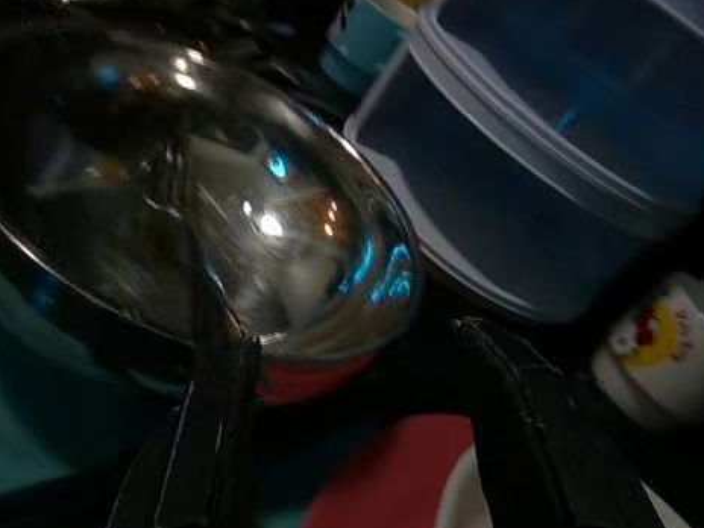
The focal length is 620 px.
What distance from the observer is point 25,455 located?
17.4cm

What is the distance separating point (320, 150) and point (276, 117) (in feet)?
0.081

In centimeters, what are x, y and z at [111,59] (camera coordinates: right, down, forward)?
(-9.5, -8.1, 23.5)

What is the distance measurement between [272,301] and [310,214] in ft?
0.181

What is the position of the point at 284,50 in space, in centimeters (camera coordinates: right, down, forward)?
(-6.1, -19.3, 54.9)

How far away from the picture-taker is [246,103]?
0.268m

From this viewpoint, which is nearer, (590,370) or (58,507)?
(58,507)

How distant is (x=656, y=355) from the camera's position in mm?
384

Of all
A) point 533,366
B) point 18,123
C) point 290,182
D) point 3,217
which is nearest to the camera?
point 533,366

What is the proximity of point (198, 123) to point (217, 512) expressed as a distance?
215 millimetres

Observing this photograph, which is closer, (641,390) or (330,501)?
(330,501)

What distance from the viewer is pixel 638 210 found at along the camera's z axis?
0.384 metres

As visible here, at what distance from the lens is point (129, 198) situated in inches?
8.86

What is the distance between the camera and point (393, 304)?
22.3cm

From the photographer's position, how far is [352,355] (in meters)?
0.182

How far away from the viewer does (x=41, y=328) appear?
15.6cm

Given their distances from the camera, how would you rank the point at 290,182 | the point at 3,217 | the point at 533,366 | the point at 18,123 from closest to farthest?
the point at 533,366
the point at 3,217
the point at 18,123
the point at 290,182

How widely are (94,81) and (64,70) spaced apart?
1.2cm

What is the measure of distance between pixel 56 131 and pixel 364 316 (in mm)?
132

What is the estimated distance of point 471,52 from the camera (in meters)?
0.390

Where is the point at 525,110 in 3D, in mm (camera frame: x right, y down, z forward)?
(100, -90, 363)

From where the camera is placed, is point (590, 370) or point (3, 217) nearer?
point (3, 217)

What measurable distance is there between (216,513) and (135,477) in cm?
1.1
